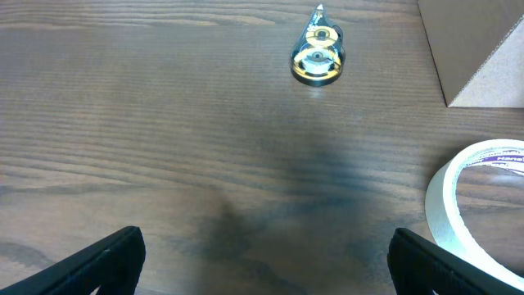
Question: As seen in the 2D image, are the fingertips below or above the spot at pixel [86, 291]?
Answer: Above

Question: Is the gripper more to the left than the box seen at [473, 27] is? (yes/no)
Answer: Yes

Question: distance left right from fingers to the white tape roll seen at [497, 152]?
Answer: 14.9 cm to the right

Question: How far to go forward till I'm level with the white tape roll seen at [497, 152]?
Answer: ~7.8 cm

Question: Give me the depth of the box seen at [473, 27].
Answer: ~17.2 cm

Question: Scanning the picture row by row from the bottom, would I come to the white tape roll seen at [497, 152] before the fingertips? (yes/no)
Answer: No

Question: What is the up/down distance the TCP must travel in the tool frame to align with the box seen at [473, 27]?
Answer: 6.7 cm up

